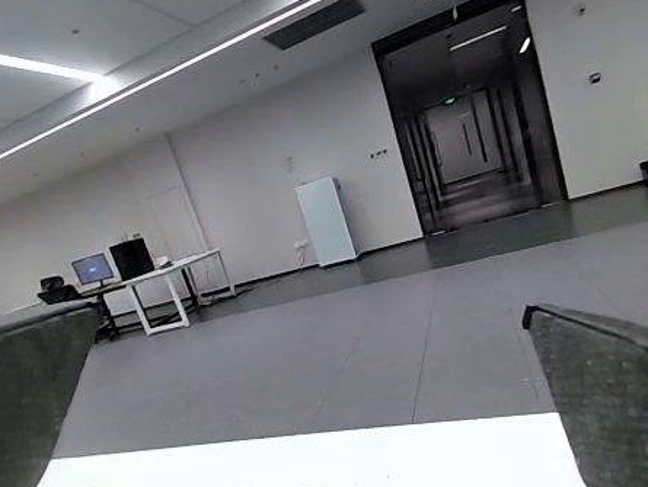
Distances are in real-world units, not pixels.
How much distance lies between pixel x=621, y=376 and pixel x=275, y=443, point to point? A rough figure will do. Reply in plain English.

Just about 0.55 metres.

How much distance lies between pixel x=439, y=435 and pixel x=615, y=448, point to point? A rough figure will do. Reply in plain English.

Just about 0.45 metres.

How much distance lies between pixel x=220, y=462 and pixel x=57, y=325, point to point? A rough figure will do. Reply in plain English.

Just about 0.55 metres.

